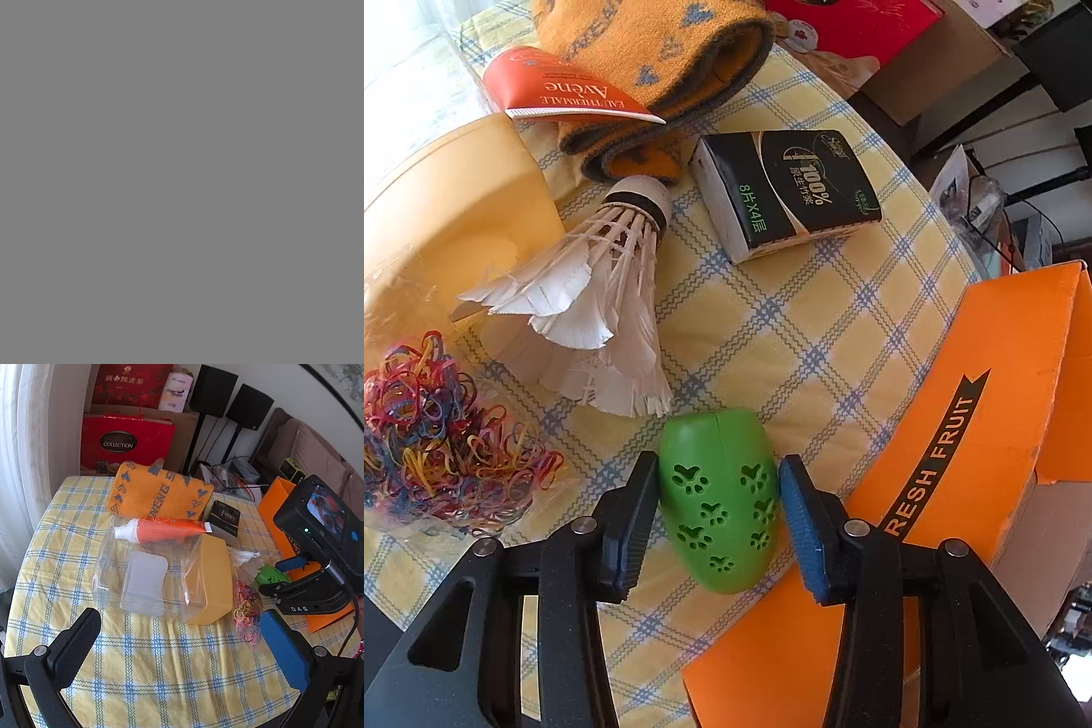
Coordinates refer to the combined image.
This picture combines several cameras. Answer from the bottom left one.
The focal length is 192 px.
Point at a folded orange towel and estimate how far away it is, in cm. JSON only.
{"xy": [159, 494], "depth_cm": 24.2}
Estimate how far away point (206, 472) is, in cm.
71.7
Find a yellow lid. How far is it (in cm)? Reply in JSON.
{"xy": [217, 580], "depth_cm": 17.1}
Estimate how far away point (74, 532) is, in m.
0.228
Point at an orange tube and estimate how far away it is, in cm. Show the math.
Location: (166, 531)
Endpoints: (161, 540), (162, 520)
Size in the image = √((162 − 161)² + (540 − 520)²) = 20 px
True size ≈ 2.4 cm
Depth = focal length × true size / size in the image = 192 × 2.4 / 20 = 23.0 cm
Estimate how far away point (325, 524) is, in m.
0.136
